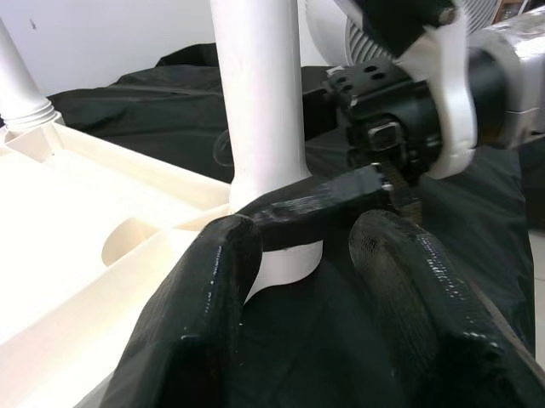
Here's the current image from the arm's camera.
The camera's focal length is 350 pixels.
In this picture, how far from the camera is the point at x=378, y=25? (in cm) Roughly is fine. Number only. 12
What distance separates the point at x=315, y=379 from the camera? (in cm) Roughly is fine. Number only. 15
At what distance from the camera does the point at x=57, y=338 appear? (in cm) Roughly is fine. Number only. 15
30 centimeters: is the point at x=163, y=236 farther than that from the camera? Nope.
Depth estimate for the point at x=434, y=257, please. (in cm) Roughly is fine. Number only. 7
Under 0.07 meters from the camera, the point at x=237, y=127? Nope.
